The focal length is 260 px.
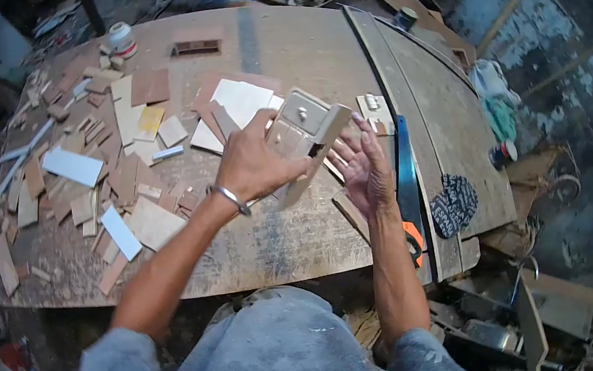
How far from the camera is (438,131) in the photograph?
99.2 cm

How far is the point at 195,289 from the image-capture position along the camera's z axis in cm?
62.7

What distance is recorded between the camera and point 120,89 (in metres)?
0.756

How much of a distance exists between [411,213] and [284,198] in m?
0.616

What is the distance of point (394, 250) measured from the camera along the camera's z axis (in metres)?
0.382

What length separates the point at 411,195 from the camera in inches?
32.88

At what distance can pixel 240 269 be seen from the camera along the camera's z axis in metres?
0.674

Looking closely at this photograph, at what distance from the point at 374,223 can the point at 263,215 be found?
15.67 inches

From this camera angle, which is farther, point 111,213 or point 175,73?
point 175,73

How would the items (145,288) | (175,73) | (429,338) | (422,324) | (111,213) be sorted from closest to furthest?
(145,288), (429,338), (422,324), (111,213), (175,73)

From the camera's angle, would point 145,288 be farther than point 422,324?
No

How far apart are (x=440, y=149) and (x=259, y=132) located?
3.022 feet

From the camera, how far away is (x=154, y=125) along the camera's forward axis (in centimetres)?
73.7

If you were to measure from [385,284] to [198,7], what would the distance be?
2.303 m

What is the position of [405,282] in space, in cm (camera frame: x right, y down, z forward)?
(17.5, 14.7, 36.5)

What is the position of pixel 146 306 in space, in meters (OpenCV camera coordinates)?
(-0.171, 0.134, 0.237)

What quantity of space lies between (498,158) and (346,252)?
105.6 cm

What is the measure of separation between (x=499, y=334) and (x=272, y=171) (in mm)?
1353

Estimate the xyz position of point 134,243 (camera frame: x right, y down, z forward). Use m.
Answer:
(-0.445, 0.149, 0.601)

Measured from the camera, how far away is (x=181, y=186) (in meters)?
0.710

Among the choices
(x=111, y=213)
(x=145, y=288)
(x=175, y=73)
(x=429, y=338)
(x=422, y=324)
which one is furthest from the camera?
(x=175, y=73)

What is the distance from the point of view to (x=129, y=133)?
712 mm

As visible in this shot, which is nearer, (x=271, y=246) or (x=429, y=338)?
(x=429, y=338)
